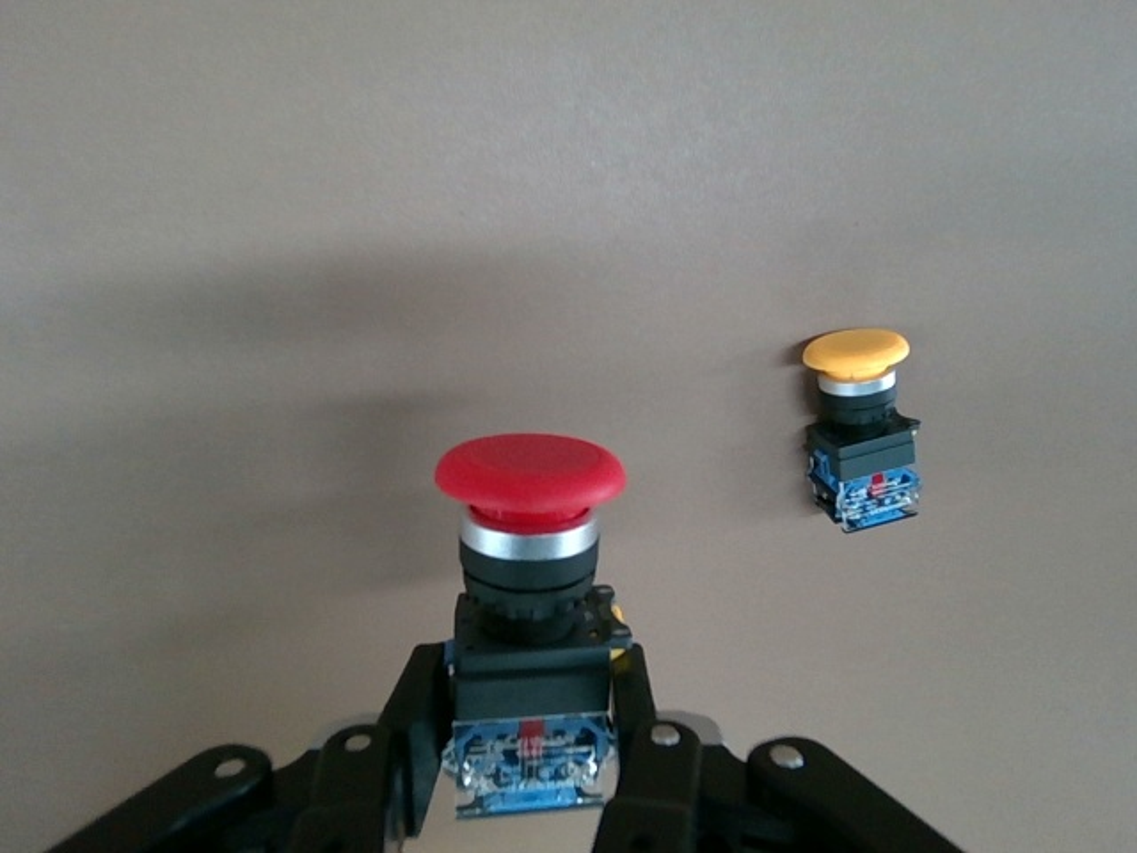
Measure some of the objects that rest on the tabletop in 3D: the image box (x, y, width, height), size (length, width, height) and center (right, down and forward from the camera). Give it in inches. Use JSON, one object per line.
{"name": "yellow push button", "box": [803, 329, 107, 53], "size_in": [1.3, 0.6, 1.3], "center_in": [4.4, -1.1, 10.7]}

